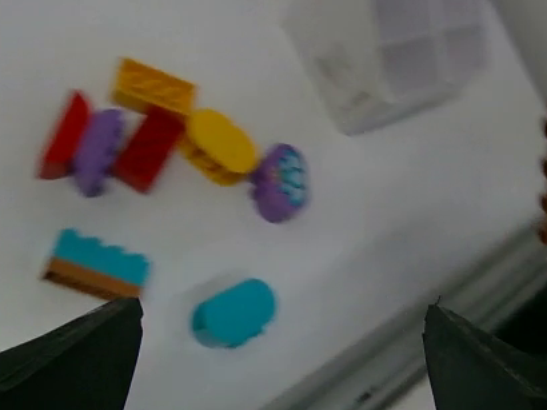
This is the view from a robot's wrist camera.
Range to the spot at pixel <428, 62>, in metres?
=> Approximately 0.538 m.
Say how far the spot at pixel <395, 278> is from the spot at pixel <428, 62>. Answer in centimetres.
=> Straight line: 22.1 cm.
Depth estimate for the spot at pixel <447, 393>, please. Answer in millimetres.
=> About 119 mm.
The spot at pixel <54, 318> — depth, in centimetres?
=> The depth is 35.4 cm.
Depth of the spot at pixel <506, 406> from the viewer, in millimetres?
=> That's 85 mm.
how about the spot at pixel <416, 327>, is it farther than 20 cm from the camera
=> yes
